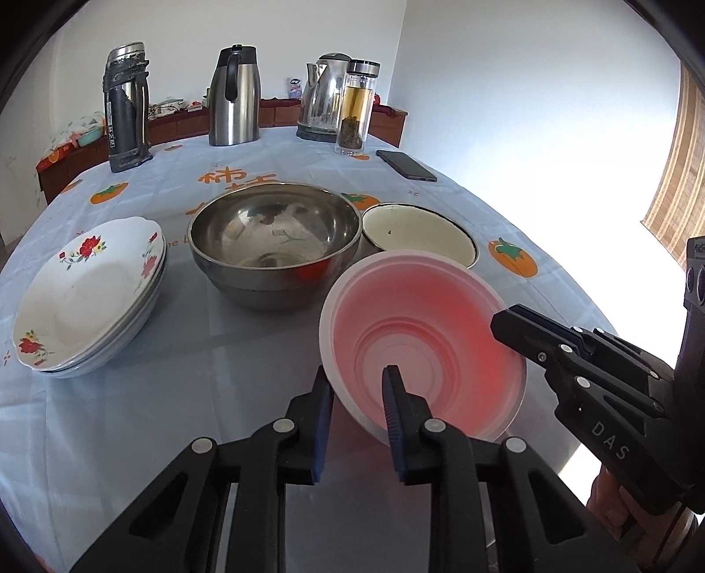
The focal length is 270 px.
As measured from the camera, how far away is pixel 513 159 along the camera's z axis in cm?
124.4

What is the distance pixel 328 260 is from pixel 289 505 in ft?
0.46

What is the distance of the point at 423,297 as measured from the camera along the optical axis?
0.17m

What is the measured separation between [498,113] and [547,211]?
71.1 centimetres

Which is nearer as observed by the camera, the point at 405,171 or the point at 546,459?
the point at 546,459

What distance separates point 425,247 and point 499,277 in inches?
3.71

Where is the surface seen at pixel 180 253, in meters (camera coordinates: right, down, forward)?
(-0.174, -0.050, 0.225)

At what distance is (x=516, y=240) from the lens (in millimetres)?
357

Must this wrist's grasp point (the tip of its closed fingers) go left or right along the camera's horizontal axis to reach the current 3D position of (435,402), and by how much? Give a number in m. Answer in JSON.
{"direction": "right", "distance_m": 0.051}

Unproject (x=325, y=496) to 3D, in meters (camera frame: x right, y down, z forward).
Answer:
(-0.016, 0.101, 0.115)

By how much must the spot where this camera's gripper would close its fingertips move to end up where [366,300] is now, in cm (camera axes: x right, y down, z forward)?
(0.7, -3.7, 2.7)

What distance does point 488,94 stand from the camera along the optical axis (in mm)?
1209

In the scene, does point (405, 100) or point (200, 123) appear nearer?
point (200, 123)

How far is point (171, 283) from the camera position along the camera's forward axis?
0.646 ft

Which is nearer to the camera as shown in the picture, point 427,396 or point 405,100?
point 427,396

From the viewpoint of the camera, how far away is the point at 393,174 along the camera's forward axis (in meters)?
0.45

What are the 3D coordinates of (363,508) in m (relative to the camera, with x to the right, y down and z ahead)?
(0.004, 0.107, 0.113)

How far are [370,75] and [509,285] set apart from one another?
46.0cm

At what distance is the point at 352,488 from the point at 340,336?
0.08 m

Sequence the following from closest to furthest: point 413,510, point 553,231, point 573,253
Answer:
point 413,510 → point 573,253 → point 553,231

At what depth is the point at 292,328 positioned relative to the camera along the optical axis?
18.8 cm

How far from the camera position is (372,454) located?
135 mm

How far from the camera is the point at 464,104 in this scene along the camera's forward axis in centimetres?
143.1

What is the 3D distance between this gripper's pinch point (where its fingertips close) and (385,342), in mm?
48

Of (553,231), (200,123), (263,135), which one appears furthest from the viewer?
(200,123)

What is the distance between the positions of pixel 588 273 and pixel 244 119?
155.7cm

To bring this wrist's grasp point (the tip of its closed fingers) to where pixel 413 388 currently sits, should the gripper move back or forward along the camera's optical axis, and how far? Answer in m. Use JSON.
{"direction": "forward", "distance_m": 0.031}
